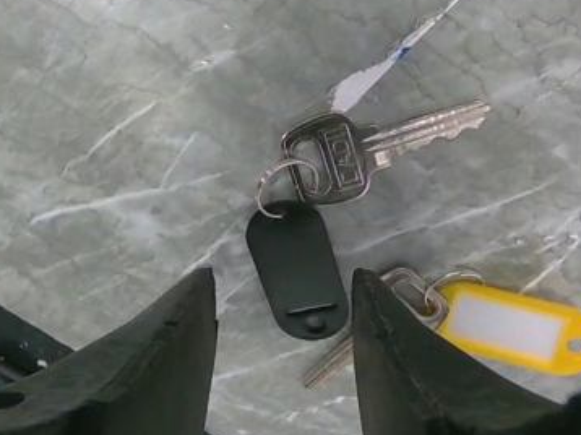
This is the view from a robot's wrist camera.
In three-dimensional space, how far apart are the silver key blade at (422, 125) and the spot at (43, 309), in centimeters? Approximately 12.0 cm
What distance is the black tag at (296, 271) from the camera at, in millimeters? Approximately 180 mm
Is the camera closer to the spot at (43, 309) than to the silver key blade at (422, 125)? No
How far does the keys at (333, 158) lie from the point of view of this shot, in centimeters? Approximately 16.7 cm
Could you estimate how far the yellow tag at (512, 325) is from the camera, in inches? Approximately 7.2 in
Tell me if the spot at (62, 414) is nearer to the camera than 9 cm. Yes
